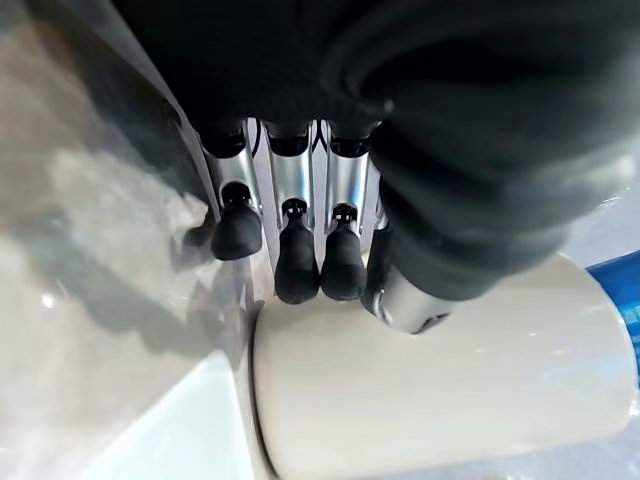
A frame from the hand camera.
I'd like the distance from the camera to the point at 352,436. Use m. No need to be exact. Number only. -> 0.11
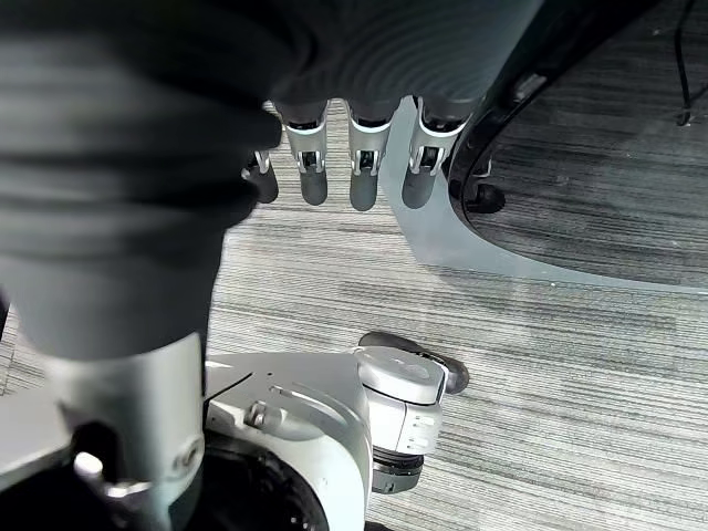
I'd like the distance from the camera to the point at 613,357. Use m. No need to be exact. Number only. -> 0.50
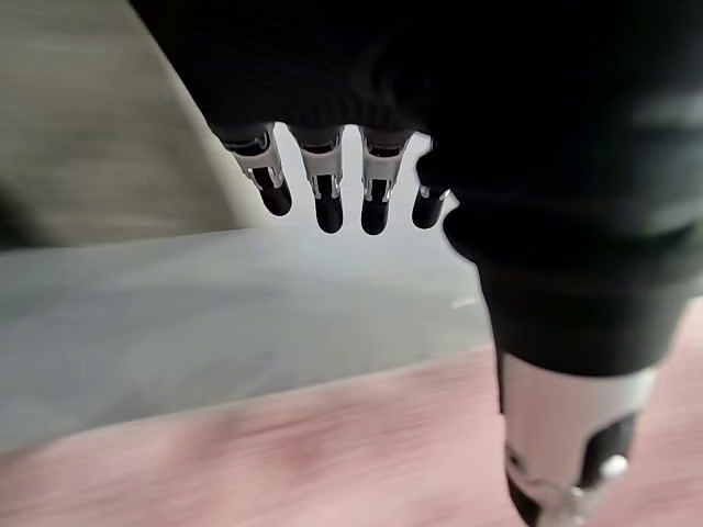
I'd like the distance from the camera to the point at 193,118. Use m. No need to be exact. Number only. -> 0.17
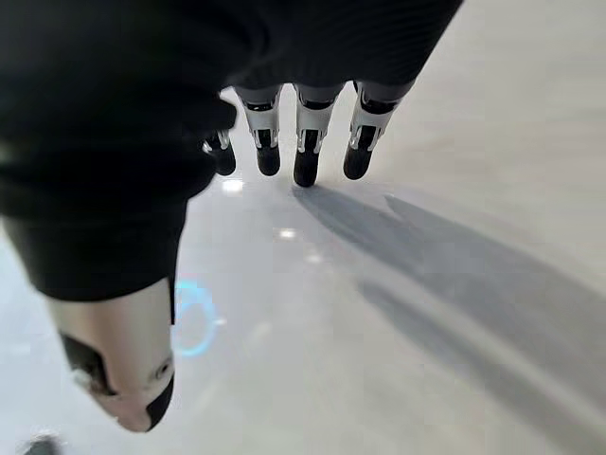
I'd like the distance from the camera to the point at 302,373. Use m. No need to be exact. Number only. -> 0.15
